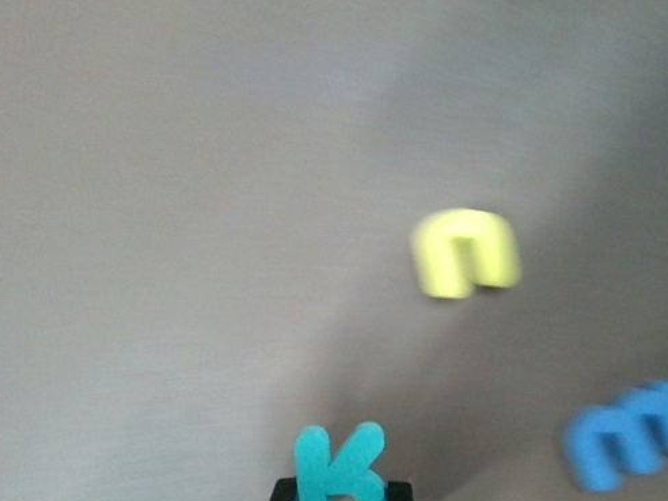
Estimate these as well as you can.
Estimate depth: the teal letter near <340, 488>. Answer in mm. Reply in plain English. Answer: Along the camera's viewing axis, the teal letter near <340, 488> is 145 mm out.
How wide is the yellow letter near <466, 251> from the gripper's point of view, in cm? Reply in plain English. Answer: Edge to edge, the yellow letter near <466, 251> spans 3.2 cm.
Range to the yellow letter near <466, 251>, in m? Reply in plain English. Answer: The depth of the yellow letter near <466, 251> is 0.162 m.
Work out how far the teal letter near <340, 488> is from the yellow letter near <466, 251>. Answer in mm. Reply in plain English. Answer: Straight-line distance, the teal letter near <340, 488> to the yellow letter near <466, 251>: 79 mm.
